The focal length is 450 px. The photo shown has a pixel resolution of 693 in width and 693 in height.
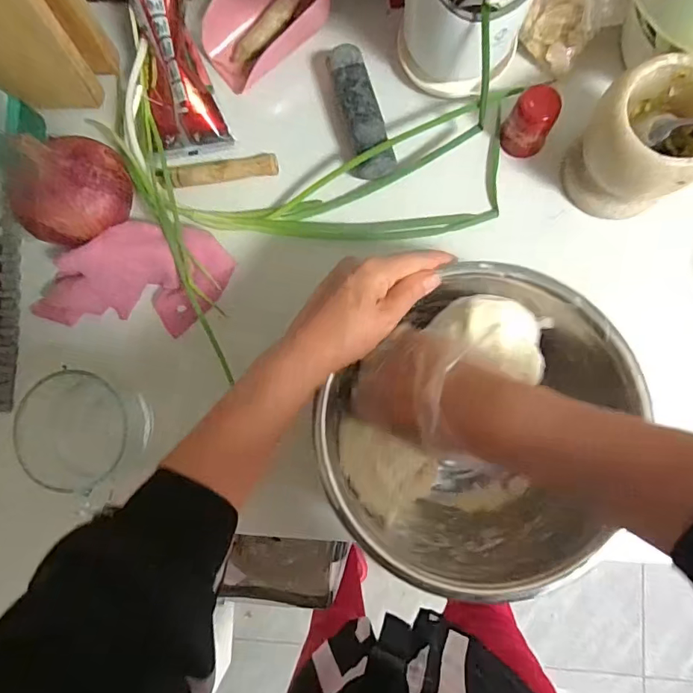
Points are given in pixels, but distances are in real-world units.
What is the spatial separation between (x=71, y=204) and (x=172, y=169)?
104 millimetres

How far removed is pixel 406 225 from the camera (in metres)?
0.470

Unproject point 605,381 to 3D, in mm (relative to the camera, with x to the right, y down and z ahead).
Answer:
(210, 28, 369)

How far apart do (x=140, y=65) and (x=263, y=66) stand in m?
0.126

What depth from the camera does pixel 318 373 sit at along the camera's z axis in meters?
0.313

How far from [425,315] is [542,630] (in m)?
1.210

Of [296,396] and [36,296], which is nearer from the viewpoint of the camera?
[296,396]

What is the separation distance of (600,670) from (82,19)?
1.587 meters

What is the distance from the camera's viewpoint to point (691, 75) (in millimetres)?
367

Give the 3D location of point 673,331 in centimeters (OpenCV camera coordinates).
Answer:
(34.3, -1.6, 47.6)

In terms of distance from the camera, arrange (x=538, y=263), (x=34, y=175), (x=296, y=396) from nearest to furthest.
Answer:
(x=296, y=396) → (x=34, y=175) → (x=538, y=263)

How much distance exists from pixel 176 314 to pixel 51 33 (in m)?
0.283

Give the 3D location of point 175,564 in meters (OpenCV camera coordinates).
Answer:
(-0.101, 0.128, 0.267)

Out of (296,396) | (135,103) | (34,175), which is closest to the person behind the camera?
(296,396)

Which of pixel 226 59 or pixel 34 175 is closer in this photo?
pixel 34 175

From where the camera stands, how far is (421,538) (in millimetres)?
386

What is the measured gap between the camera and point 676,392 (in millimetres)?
479

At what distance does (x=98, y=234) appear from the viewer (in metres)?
0.444

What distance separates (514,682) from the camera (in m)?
0.500

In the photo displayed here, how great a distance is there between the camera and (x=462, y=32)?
15.13 inches

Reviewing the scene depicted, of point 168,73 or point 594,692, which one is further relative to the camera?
point 594,692

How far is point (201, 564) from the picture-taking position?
273 millimetres

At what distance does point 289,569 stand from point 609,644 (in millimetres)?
1058
